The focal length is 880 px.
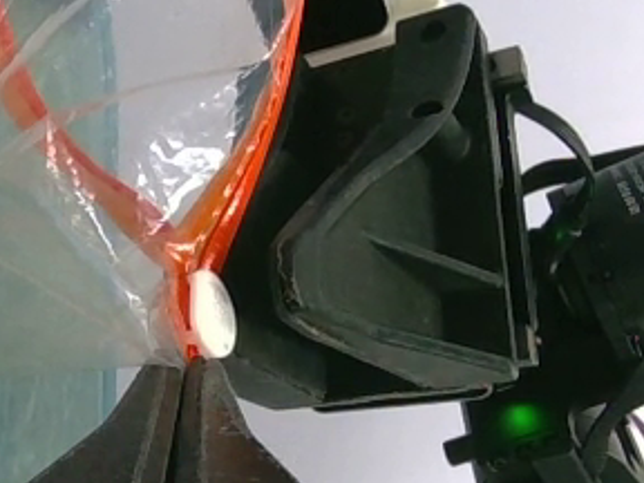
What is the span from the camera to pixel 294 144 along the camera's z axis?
23.8 centimetres

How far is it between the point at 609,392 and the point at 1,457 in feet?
1.176

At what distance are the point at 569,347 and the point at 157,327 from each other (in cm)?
20.1

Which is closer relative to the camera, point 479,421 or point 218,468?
point 218,468

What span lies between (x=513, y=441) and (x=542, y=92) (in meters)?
0.566

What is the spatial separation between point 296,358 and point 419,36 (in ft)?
0.303

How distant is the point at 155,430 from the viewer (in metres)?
0.105

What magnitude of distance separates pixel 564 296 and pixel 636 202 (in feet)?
0.128

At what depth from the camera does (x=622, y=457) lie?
0.337 metres

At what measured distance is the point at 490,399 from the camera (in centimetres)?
32.8

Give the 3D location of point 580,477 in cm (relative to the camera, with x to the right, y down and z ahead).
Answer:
(9.0, 8.3, 31.6)

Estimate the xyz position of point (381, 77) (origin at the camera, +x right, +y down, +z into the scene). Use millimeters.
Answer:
(16, -46, 250)

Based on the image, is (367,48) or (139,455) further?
(367,48)

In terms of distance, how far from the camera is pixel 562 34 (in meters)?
0.830

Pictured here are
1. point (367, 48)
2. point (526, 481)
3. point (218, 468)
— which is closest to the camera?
point (218, 468)

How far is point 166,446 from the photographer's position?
10.1 centimetres

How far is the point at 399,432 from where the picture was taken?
0.826 metres

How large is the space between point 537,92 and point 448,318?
0.655 meters

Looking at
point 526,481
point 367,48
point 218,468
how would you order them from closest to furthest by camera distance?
point 218,468
point 367,48
point 526,481

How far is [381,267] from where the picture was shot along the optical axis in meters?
0.193

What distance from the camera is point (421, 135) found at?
20.6 cm

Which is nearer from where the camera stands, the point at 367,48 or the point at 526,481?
the point at 367,48

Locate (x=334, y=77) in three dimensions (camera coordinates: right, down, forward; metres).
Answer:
(0.003, -0.048, 0.259)
